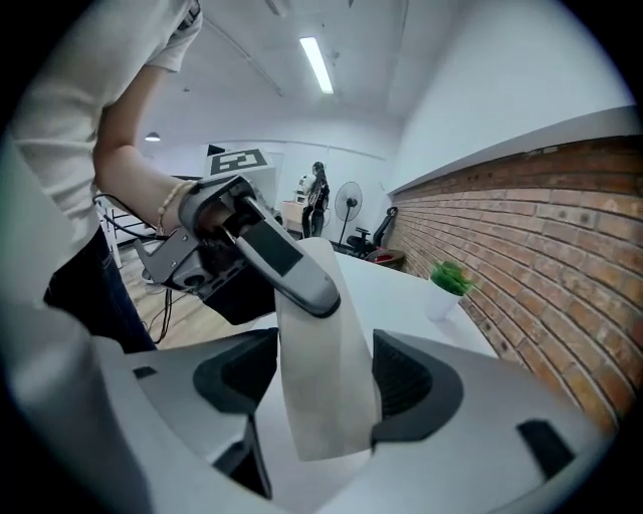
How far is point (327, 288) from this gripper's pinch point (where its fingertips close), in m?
0.030

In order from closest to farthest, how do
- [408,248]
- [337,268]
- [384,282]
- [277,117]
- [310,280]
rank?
[310,280] < [337,268] < [384,282] < [408,248] < [277,117]

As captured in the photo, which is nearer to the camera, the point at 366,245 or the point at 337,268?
the point at 337,268

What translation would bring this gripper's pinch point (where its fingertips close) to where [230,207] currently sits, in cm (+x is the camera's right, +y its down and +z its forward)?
(-8.1, -9.8, 2.0)

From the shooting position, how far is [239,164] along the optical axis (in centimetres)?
13.1

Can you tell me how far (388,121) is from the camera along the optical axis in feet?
8.185

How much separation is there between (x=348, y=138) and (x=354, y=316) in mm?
3790

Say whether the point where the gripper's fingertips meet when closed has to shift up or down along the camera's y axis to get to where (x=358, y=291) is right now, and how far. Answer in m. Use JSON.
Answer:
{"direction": "down", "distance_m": 0.052}

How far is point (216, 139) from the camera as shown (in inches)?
132.12

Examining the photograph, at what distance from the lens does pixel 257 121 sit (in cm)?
307.0

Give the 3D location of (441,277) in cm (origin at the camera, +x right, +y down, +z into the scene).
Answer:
(30.7, 6.0, 33.6)

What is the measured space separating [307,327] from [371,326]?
0.783ft

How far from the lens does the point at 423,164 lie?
118.4 centimetres

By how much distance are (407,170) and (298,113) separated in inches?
119.88

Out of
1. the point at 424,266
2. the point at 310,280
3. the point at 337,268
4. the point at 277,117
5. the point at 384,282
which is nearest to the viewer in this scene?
the point at 310,280

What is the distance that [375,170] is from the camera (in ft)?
9.545

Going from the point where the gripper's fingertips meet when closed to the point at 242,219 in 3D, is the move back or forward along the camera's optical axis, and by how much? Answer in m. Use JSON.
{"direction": "forward", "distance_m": 0.021}

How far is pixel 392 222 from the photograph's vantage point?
247.9cm

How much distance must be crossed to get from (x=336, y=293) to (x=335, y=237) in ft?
11.152

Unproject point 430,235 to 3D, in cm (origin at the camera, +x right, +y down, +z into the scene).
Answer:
(88.4, -16.0, 110.1)

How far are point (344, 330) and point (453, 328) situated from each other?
1.454 ft

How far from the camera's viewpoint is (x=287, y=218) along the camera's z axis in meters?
3.234

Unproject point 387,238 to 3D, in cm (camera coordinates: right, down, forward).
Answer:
(112.0, -28.7, 254.4)

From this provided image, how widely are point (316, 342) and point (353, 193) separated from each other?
3258mm

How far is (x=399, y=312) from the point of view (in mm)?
361

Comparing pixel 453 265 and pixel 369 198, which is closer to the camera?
pixel 453 265

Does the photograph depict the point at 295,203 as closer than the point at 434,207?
No
